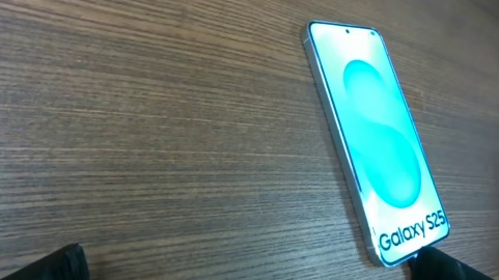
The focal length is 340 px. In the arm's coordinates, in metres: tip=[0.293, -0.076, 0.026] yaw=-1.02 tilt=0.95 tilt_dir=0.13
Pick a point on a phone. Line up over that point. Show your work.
Phone: at (402, 215)
Where the gripper would land: (197, 267)
Gap right in the image ≈ 0.118 m
Gap up in the image ≈ 0.030 m
Image right, in the arm's axes = (cos(yaw), sin(yaw)) = (cos(-1.02), sin(-1.02)) = (0.523, -0.852)
Image up, in the arm's axes = (-sin(yaw), cos(yaw)) = (0.852, 0.523)
Move = gap right * image right + gap up * image up = 0.118 * (0.523, -0.852) + 0.030 * (0.852, 0.523) = (0.087, -0.085) m
New position = tip + move = (0.293, -0.076) + (0.087, -0.085) = (0.380, -0.161) m
Length of the move = sqrt(0.087^2 + (-0.085)^2) = 0.122 m
Lined up to begin with (within 0.02 m)? 0.122 >= 0.02, so no
